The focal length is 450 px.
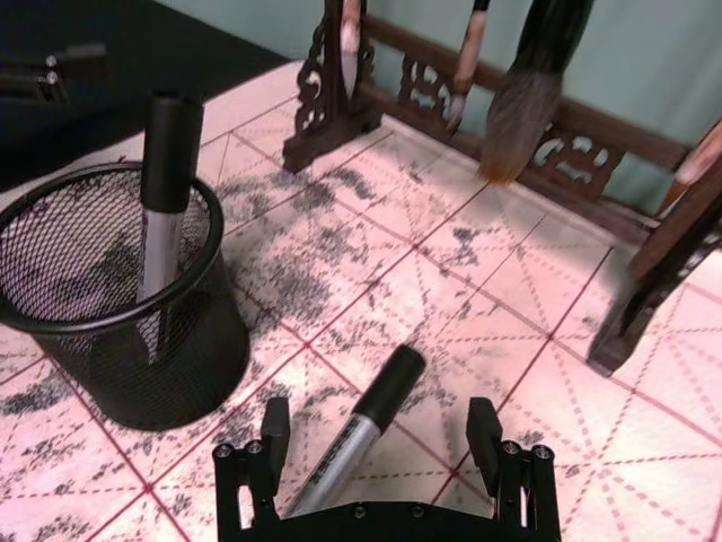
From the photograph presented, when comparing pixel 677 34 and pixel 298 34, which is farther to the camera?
pixel 298 34

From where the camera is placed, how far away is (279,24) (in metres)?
0.472

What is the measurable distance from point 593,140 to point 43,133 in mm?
413

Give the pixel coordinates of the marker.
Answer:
(368, 411)

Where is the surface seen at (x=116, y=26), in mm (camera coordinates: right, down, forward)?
(-281, -285, 512)

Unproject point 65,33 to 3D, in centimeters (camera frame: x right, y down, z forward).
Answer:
(-32.8, -26.7, 49.4)

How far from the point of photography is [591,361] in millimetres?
247

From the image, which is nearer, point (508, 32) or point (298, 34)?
point (508, 32)

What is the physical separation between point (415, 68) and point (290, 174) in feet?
0.399

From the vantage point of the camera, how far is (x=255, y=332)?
0.254m

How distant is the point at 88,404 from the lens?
22.2 cm

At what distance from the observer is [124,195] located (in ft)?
0.709

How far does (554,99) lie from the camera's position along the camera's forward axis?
21.4cm

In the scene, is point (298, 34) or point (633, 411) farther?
point (298, 34)

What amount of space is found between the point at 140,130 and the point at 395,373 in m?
0.309

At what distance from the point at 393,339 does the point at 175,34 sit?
0.457m

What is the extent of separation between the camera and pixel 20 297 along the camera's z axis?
17.8 centimetres

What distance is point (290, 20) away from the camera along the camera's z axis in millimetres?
461
